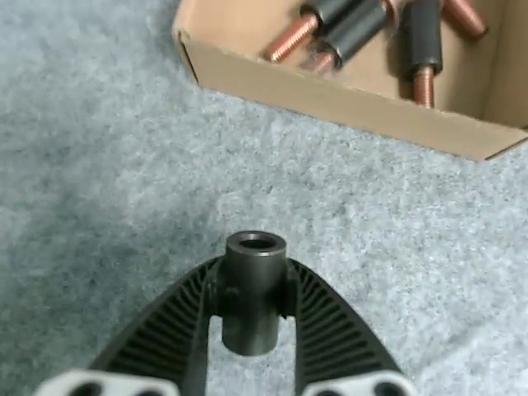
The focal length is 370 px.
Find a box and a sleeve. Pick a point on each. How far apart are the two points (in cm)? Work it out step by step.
Box: at (331, 95), depth: about 15.7 cm
Sleeve: at (252, 318), depth: about 11.2 cm
Gap in the image plane: about 8.6 cm
Depth gap = 15.7 - 11.2 = 4.5 cm
Distance = sqrt(gap in the image plane^2 + depth gap^2) = sqrt(8.6^2 + 4.5^2) = 9.7 cm
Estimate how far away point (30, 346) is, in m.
0.157
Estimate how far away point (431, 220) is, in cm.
17.1
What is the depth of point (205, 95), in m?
0.185
